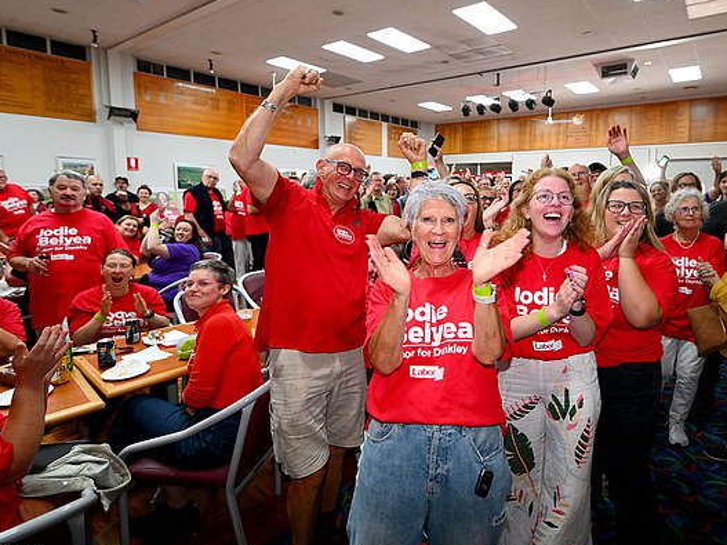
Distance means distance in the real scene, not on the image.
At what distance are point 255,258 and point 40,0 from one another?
15.3 ft

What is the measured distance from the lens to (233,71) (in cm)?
985

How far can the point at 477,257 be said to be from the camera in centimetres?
137

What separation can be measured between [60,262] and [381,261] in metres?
3.12

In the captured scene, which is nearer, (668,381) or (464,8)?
(668,381)

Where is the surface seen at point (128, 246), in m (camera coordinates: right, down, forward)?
(-2.67, -0.30, 5.01)

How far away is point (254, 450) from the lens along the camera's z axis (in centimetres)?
215

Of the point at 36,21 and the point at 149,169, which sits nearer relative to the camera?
the point at 36,21

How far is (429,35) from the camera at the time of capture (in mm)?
7491

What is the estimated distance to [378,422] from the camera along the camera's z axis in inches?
55.7

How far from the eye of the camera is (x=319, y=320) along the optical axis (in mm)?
2003

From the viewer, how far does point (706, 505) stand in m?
2.65

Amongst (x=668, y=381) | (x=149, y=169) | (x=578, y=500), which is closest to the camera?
(x=578, y=500)

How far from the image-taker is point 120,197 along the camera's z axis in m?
7.58

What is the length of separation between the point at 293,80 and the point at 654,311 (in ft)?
5.88

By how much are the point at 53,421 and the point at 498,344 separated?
188 cm

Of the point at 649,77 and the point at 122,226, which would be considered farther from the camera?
the point at 649,77

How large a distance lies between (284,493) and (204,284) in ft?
4.68

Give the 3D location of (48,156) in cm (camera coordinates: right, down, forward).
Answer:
(-572, -211, 800)

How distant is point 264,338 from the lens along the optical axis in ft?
6.92

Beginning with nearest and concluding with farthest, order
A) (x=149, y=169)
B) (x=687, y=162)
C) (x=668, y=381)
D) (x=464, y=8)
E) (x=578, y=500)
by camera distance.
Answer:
(x=578, y=500) → (x=668, y=381) → (x=464, y=8) → (x=149, y=169) → (x=687, y=162)

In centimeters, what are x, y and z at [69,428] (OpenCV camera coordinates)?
(-232, 123, 347)

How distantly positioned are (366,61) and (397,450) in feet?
29.5
